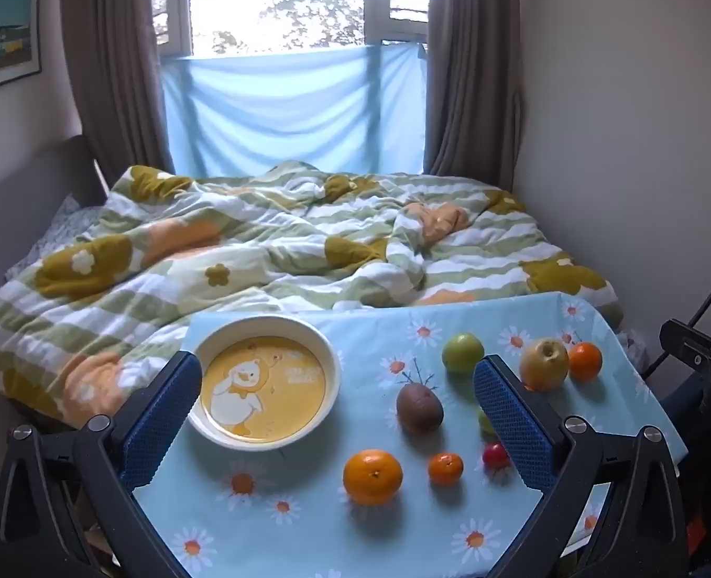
**Question:** Estimate the camera's range to the spot at 92,432. Round it.
**Answer:** 2 inches.

**Question:** Judging from the image, how far is the spot at 502,506 from the spot at 159,441? Round it.
**Answer:** 14 inches.

**Question:** From the camera, how far is the spot at 470,270? Round it.
**Answer:** 34 inches.

**Question:** the depth at the spot at 159,441? Round it.
**Answer:** 3 inches.

**Question:** Estimate the camera's range to the spot at 502,506. Round it.
**Answer:** 11 inches.

**Question:** Could you estimate how far the spot at 543,153 is from the camera? Round it.
**Answer:** 44 inches.

